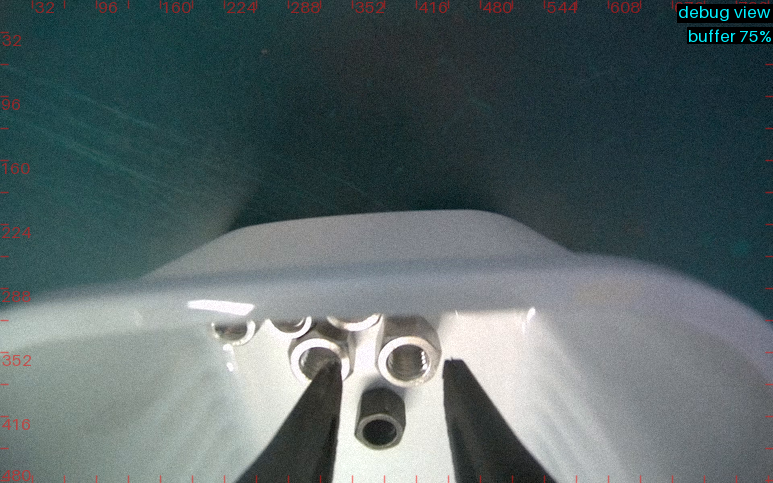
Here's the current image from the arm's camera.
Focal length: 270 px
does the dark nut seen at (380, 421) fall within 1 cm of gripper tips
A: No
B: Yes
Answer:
A: No
